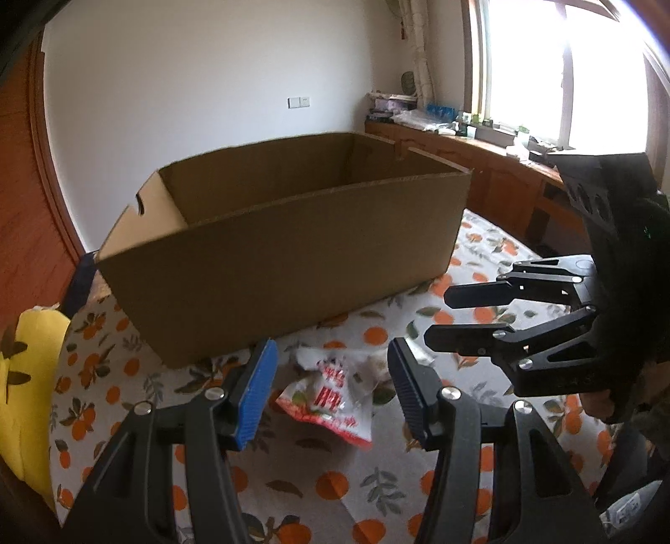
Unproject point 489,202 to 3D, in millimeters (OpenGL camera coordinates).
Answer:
(890, 426, -1214)

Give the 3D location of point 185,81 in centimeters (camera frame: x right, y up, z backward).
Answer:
(-98.2, 131.1, -111.6)

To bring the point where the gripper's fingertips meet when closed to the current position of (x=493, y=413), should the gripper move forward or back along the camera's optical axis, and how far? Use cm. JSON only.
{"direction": "back", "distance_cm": 6.6}

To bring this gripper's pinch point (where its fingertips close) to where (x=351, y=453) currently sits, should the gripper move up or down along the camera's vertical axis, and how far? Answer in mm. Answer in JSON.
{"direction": "down", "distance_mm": 81}

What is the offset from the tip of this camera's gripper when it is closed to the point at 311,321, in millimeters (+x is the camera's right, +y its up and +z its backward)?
(-18, -3, -90)

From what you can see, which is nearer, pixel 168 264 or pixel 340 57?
pixel 168 264

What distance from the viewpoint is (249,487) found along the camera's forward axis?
11.8cm

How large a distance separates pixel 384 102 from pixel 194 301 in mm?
2117

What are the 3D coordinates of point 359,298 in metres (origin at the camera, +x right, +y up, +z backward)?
(0.024, -0.018, -0.229)

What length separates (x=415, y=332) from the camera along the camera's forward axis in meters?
0.217

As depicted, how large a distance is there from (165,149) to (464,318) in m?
1.938

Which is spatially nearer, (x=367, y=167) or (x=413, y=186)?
(x=413, y=186)

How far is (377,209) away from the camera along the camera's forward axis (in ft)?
0.569

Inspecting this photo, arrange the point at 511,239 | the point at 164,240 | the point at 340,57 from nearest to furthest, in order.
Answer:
the point at 164,240 < the point at 511,239 < the point at 340,57

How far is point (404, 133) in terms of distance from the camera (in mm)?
1594

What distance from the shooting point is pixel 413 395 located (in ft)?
0.262

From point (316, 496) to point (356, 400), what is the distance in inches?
2.90

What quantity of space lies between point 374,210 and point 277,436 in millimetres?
172

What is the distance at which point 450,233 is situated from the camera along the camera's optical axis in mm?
232

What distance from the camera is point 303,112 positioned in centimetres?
166.5

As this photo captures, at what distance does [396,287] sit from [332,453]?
0.162m

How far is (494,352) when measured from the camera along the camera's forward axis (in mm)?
113

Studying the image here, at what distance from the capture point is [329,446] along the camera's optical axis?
14.4 cm

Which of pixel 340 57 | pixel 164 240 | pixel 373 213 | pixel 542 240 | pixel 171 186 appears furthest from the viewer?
pixel 340 57

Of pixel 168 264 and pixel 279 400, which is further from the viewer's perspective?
pixel 279 400

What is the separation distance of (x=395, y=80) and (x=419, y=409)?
2551 mm

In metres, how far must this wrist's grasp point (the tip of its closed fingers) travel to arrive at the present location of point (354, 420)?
0.063
